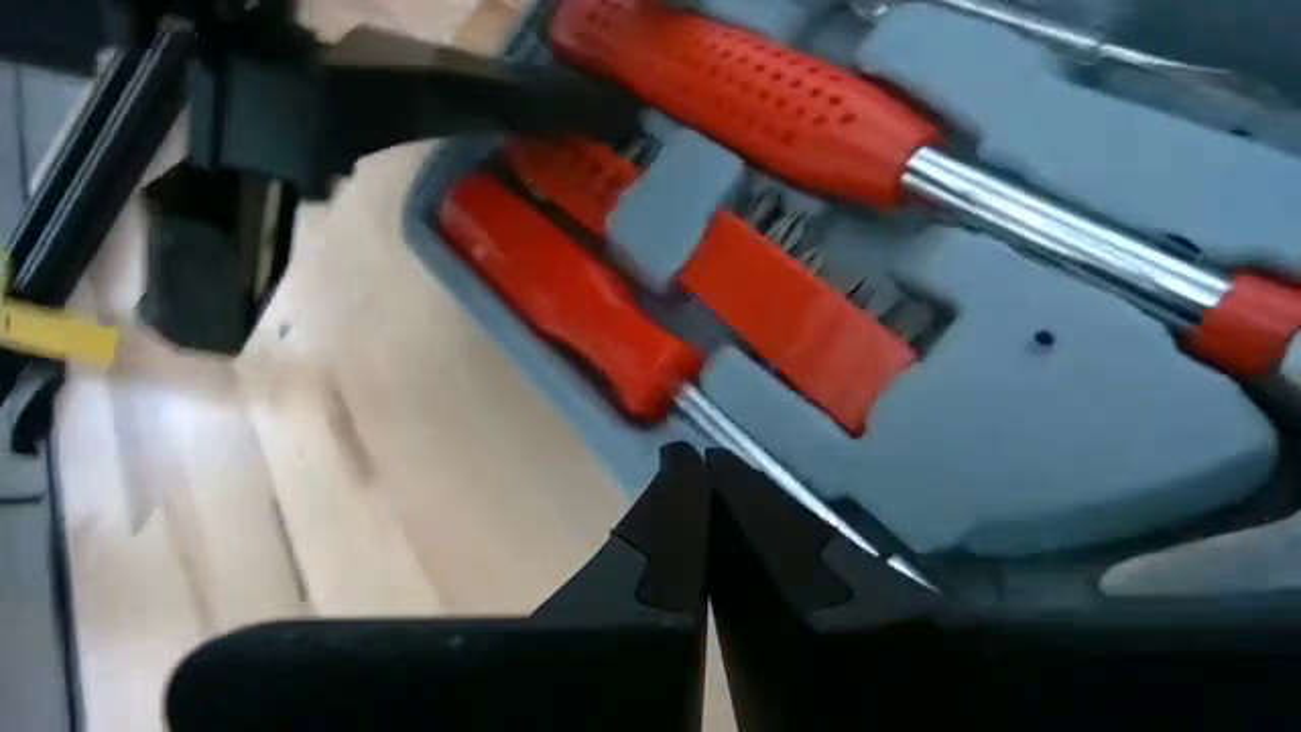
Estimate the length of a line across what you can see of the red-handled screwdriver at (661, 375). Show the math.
Real size ~ 1.8 cm
Opposite edges: (630, 411), (690, 345)
Size in the image = sqrt((690 - 630)**2 + (411 - 345)**2) = 89 px
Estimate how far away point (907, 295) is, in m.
0.120
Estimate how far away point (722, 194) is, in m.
0.139
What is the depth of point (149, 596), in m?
0.257
